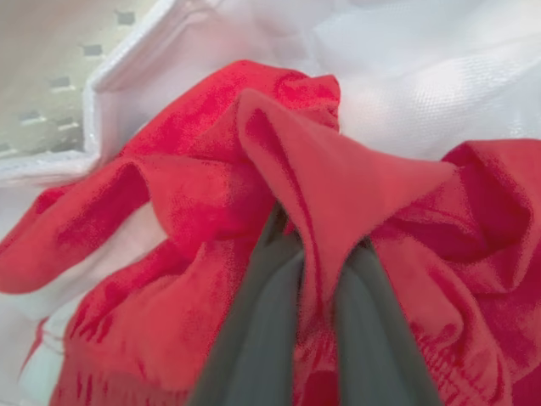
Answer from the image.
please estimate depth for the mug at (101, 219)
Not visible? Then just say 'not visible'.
not visible
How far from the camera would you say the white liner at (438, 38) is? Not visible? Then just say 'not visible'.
15.4 centimetres.
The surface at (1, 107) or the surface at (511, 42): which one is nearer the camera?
The surface at (1, 107).
